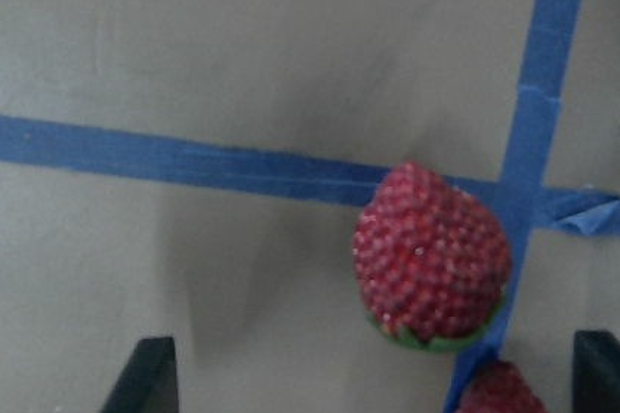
How much lateral travel brings the tool tip in line with the strawberry at <429, 247>?
Right: 8 millimetres.
Determine the vertical component, in the gripper camera image, of the strawberry at <429, 247>'s offset from the gripper's pointing line.
Options: up: 35 millimetres | down: 35 millimetres
up: 35 millimetres
